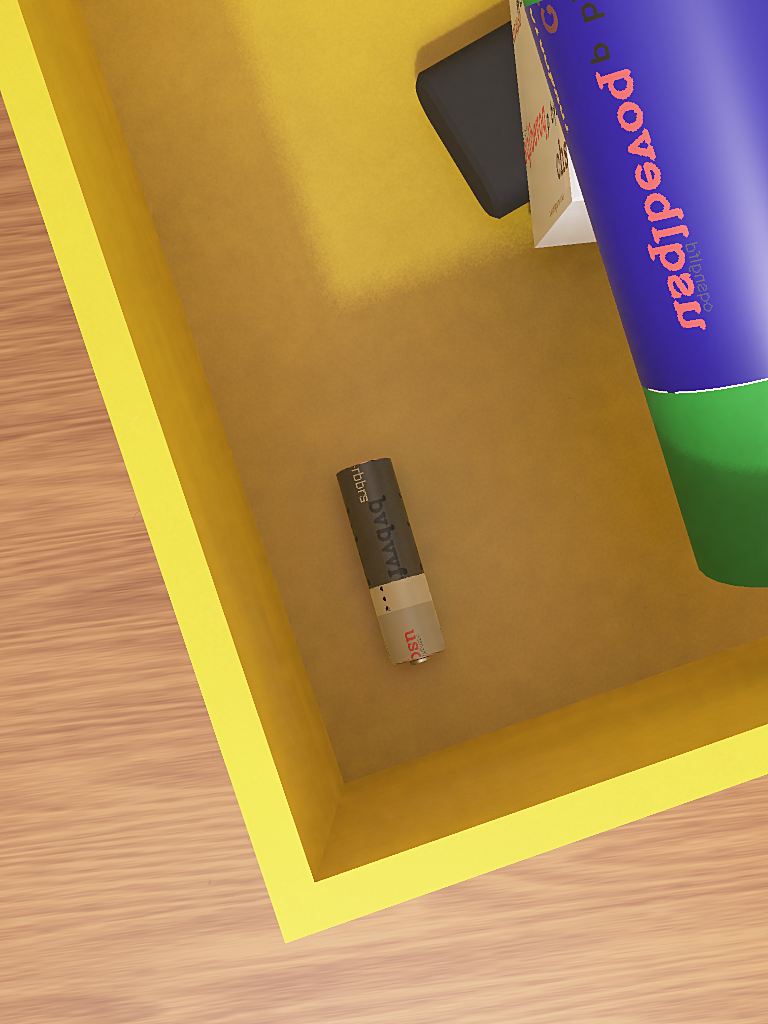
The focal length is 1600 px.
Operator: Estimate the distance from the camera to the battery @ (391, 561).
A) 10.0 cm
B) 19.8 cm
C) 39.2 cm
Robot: C
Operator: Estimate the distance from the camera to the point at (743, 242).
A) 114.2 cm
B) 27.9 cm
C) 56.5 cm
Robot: B
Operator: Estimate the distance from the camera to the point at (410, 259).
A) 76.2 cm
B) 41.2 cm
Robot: B
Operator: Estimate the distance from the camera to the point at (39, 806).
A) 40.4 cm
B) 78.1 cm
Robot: A
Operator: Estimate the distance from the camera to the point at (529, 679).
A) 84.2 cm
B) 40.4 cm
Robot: B
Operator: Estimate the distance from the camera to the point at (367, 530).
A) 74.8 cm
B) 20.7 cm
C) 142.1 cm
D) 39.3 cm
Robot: D
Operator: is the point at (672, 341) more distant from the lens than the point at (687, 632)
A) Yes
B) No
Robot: B
